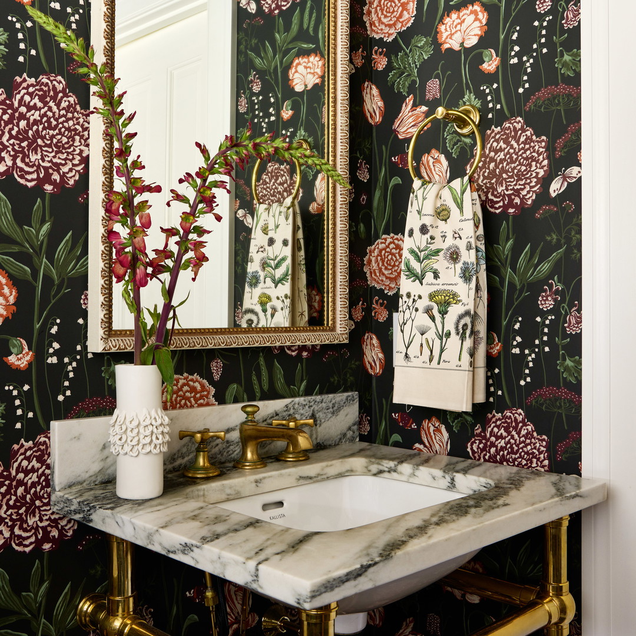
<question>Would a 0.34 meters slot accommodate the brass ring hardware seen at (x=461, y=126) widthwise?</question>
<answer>yes</answer>
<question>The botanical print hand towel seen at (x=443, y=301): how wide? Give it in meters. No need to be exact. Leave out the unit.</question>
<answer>0.2</answer>
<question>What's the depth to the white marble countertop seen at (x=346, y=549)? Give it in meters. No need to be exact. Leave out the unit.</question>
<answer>1.5</answer>
